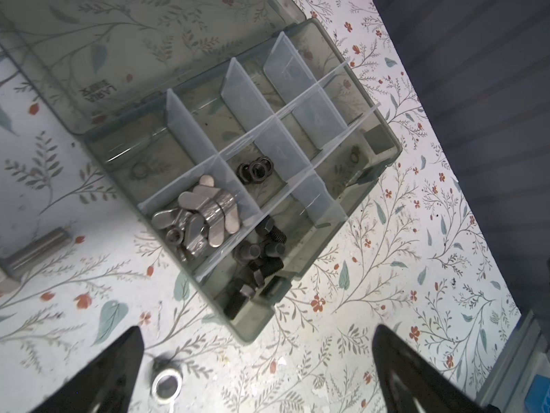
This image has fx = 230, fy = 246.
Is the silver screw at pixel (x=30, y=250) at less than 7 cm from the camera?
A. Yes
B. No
B

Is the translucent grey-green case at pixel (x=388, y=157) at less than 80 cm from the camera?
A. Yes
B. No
A

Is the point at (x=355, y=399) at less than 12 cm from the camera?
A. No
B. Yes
A

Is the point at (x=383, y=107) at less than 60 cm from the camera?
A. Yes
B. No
A

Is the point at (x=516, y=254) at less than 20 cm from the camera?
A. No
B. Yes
A

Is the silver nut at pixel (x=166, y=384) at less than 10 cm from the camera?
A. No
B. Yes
A

